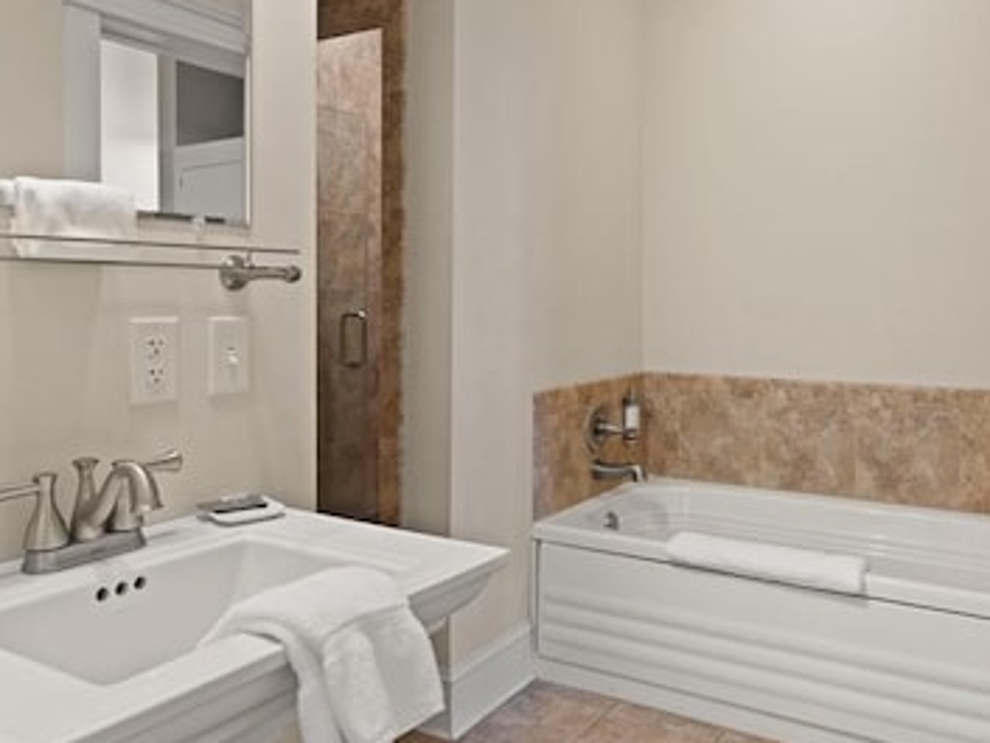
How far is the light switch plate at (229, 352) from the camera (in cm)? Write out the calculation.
Endpoints: (229, 316), (229, 395)
True span: about 13.9 cm
Span in pixels = 395 - 316 = 79 px
Focal length: about 910 px
Distance = focal length * true span / span in pixels = 910 * 13.9 / 79 = 160.1 cm
